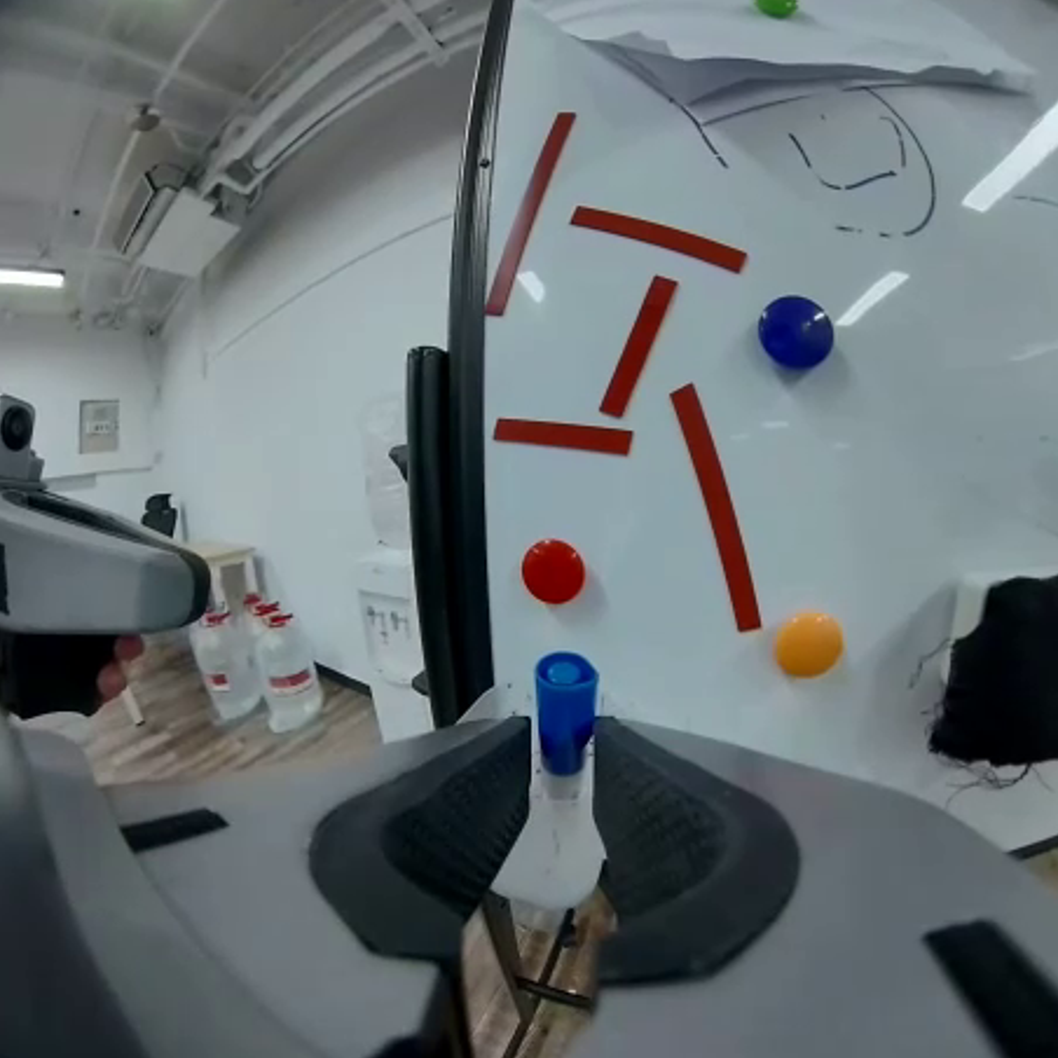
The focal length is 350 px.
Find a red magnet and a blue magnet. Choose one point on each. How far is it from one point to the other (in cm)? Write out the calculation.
Red magnet: at (555, 569), depth ≈ 15.6 cm
Blue magnet: at (794, 335), depth ≈ 10.6 cm
Difference in the image plane ≈ 12.6 cm
Depth difference = 15.6 - 10.6 = 5.0 cm
Straight-line distance = √(difference in the image plane² + depth difference²) = √(12.6² + 5.0²) = 13.6 cm
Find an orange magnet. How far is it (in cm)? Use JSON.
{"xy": [808, 640], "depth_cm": 12.6}
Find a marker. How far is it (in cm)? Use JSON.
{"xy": [567, 710], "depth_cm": 10.2}
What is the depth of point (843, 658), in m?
0.125
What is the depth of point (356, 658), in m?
1.599
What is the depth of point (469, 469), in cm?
16.7
